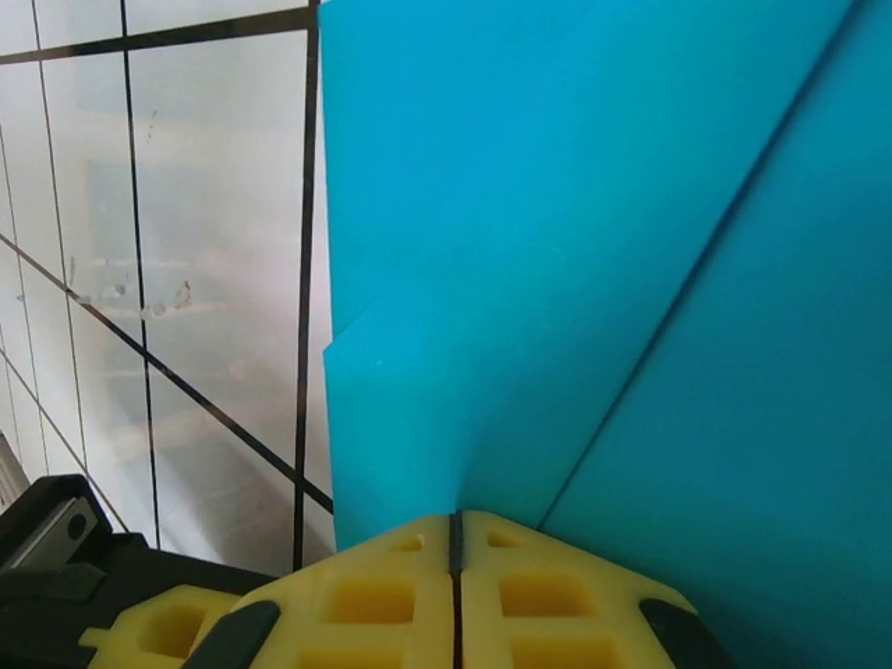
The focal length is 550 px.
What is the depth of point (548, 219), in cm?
7.2
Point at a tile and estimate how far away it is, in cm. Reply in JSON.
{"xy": [220, 119], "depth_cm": 13.2}
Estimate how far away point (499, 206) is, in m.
0.077
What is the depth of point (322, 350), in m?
0.118
